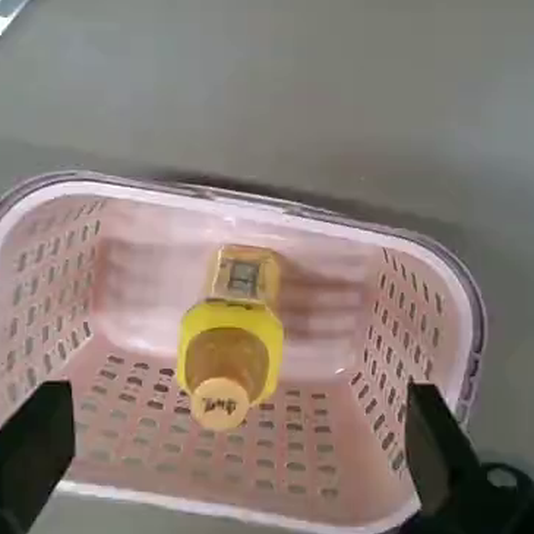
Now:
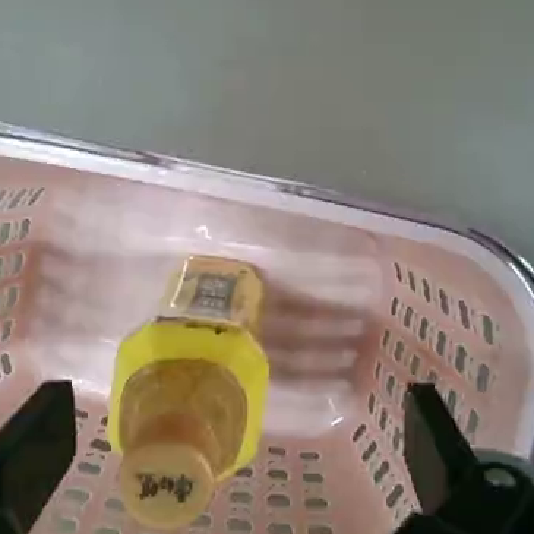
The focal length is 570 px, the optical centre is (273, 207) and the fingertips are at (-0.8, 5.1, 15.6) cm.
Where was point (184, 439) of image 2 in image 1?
[230, 377]
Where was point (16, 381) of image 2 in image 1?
[94, 342]
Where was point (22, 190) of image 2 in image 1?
[96, 202]
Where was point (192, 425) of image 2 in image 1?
[234, 369]
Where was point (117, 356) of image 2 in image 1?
[181, 324]
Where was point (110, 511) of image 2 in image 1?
[178, 415]
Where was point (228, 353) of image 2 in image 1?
[256, 323]
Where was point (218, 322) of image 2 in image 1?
[248, 301]
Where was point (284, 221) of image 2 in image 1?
[292, 228]
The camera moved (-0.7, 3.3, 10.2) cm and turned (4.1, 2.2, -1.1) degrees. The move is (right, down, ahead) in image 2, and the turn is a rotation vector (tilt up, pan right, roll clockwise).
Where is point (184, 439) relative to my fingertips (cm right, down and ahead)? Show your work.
Same point in image 1: (230, 377)
Lens distortion: small
Corrected for the turn = (230, 377) rotated by (-4.1, -2.2, 1.1) degrees = (203, 422)
Disparity in x = 203 − 184 = 19 px
Pixels from centre = 203 − 273 = -70 px
Depth = (focal length × move right − pixels from centre × move ahead) ÷ disparity = (570 × (-0.7) − (-70) × 10.2) ÷ 19 = (-399 − (-714)) ÷ 19 = 315 ÷ 19 = 16.6 cm
Right of the camera = (x − centre x) × depth ÷ focal length = (184 − 273) × 16.6 ÷ 570 = -2.6 cm
Down from the camera = (y − centre y) × depth ÷ focal length = (439 − 207) × 16.6 ÷ 570 = 6.8 cm
From the fingertips = (right, down, depth) − fingertips = (-2.6, 6.8, 16.6) − (-0.8, 5.1, 15.6) = (-1.8, 1.7, 1.0) cm
Would the fingertips close on that exact spot? no
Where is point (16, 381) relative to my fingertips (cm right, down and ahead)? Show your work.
Same point in image 1: (94, 342)
Lens distortion: small
Corrected for the turn = (94, 342) rotated by (-4.1, -2.2, 1.1) degrees = (63, 384)
Disparity in x = 63 − 16 = 47 px
Pixels from centre = 63 − 273 = -210 px
Depth = (focal length × move right − pixels from centre × move ahead) ÷ disparity = (570 × (-0.7) − (-210) × 10.2) ÷ 47 = (-399 − (-2142)) ÷ 47 = 1743 ÷ 47 = 37.1 cm
Right of the camera ≈ -16.8 cm
Down from the camera ≈ 11.4 cm
From the fingertips = (right, down, depth) − fingertips = (-16.8, 11.4, 37.1) − (-0.8, 5.1, 15.6) = (-16.0, 6.3, 21.5) cm
Would the fingertips close on that exact spot? no
